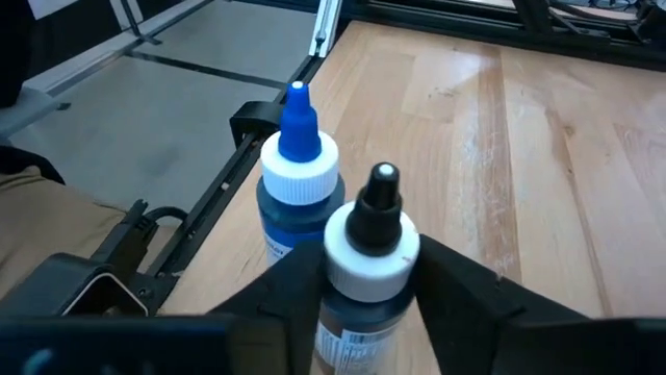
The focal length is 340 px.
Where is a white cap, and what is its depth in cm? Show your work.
Position in the image: (368, 277)
Edges: (325, 245), (414, 264)
Size in the image = sqrt((414 - 325)^2 + (264 - 245)^2) = 91 px
Real size: about 2.5 cm
Depth = focal length * real size / size in the image = 340 * 2.5 / 91 = 9.3 cm
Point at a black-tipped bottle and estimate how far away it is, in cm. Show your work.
Position in the image: (370, 233)
Edges: (327, 265), (410, 272)
Size in the image = sqrt((410 - 327)^2 + (272 - 265)^2) = 83 px
Real size: about 2.2 cm
Depth = focal length * real size / size in the image = 340 * 2.2 / 83 = 9.0 cm
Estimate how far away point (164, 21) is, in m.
2.317
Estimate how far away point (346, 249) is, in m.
0.090
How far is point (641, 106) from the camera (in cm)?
32.3
